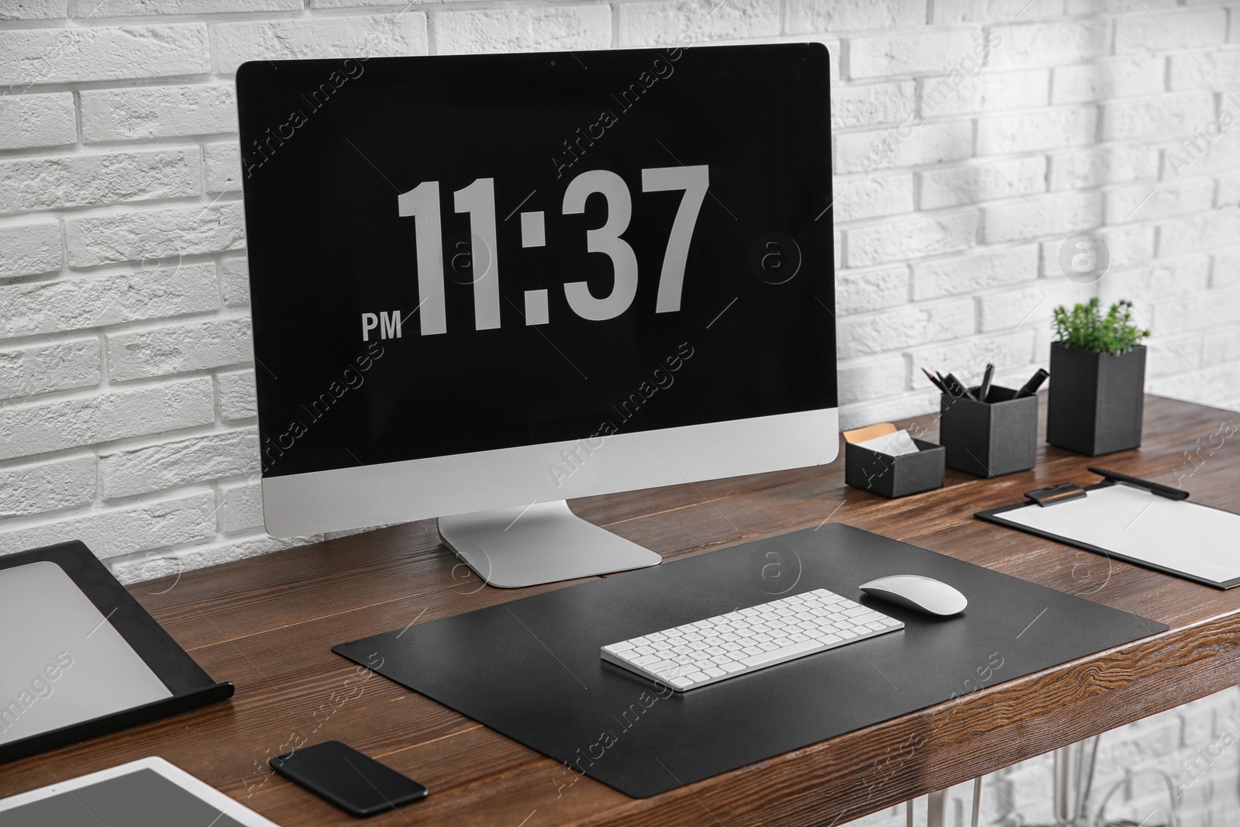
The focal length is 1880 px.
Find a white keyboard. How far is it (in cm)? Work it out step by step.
Pixel: (748, 639)
Endpoints: (604, 659), (899, 621)
Size in pixels = √((899 - 604)² + (659 - 621)²) = 297 px
Real size ≈ 26.4 cm
Depth = focal length · real size / size in pixels = 1880 · 26.4 / 297 = 167.1 cm
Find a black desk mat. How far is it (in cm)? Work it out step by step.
Pixel: (754, 709)
Endpoints: (345, 653), (1157, 622)
Size in pixels = √((1157 - 345)² + (653 - 622)²) = 813 px
Real size ≈ 71.3 cm
Depth = focal length · real size / size in pixels = 1880 · 71.3 / 813 = 164.9 cm
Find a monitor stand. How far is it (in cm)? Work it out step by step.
Pixel: (539, 545)
Endpoints: (439, 535), (660, 557)
Size in pixels = √((660 - 439)² + (557 - 535)²) = 222 px
Real size ≈ 22.6 cm
Depth = focal length · real size / size in pixels = 1880 · 22.6 / 222 = 191.4 cm
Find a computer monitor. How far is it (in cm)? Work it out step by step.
Pixel: (535, 287)
Endpoints: (257, 341), (828, 232)
Size in pixels = √((828 - 257)² + (341 - 232)²) = 581 px
Real size ≈ 57.2 cm
Depth = focal length · real size / size in pixels = 1880 · 57.2 / 581 = 185.1 cm
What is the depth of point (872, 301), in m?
2.419
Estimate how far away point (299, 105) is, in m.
1.738
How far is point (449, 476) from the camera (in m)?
1.831
